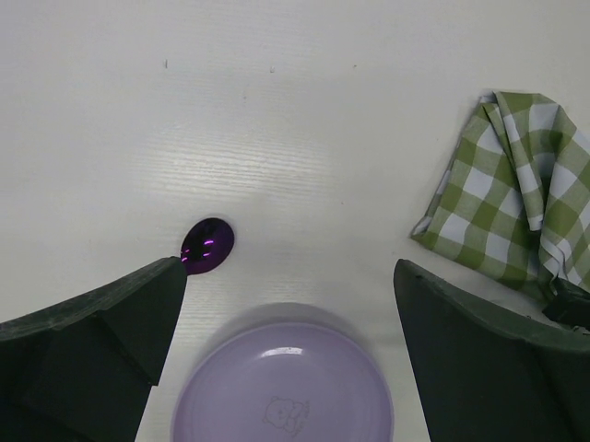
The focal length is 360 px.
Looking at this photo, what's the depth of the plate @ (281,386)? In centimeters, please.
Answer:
~33.9 cm
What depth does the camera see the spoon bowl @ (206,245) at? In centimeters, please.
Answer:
~30.5 cm
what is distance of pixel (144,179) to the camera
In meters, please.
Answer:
~0.314 m
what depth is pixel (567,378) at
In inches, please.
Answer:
~2.1 in
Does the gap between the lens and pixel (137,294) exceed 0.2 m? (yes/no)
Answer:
no
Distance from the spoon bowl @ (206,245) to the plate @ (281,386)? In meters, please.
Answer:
~0.152 m
